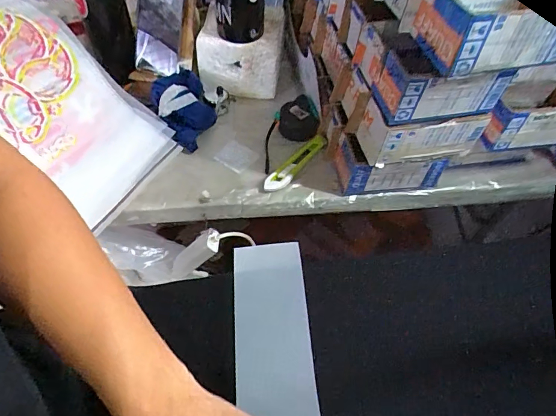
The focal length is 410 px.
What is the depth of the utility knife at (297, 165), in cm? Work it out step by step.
Edges: (265, 191), (325, 138)
Actual span parallel to the image plane: about 13.0 cm
Span in the image = sqrt((325 - 265)^2 + (191 - 138)^2) = 80 px
Distance from the camera = focal length * actual span / span in the image = 410 * 13.0 / 80 = 66.6 cm
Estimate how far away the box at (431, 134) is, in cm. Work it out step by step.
Edges: (357, 130), (474, 145)
Actual span parallel to the image plane: about 16.6 cm
Span in the image = sqrt((474 - 357)^2 + (145 - 130)^2) = 118 px
Distance from the camera = focal length * actual span / span in the image = 410 * 16.6 / 118 = 57.7 cm
